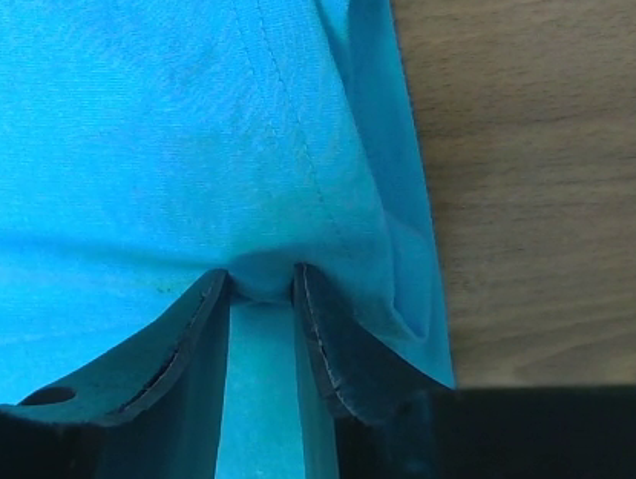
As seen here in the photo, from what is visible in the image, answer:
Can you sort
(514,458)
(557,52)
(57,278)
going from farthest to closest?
1. (57,278)
2. (557,52)
3. (514,458)

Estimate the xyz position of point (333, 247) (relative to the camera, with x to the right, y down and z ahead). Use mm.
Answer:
(3, 2, 143)

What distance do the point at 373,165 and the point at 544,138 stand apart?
0.129ft

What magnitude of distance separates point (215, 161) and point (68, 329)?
0.063 m

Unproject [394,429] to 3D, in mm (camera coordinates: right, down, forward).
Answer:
(5, 13, 42)

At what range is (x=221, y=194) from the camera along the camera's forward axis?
143mm

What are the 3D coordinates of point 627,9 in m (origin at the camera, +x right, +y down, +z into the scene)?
(0.065, -0.049, 0.129)

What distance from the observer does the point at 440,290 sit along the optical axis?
148mm

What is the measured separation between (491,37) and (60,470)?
120mm

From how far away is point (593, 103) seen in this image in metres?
0.135

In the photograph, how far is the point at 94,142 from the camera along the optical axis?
142 mm

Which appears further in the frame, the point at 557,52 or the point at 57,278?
the point at 57,278

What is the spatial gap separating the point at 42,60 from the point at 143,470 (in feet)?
0.344

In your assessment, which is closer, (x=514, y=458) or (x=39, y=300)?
(x=514, y=458)

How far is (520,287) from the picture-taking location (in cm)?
15.0

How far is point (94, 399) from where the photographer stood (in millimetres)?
71

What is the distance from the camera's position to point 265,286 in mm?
149

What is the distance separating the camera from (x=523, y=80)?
135 millimetres

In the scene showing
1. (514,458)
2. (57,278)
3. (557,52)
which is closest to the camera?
(514,458)

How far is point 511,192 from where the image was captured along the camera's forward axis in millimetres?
143

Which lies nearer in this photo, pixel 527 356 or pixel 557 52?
pixel 557 52

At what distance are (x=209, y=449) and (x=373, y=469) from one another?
0.282 feet
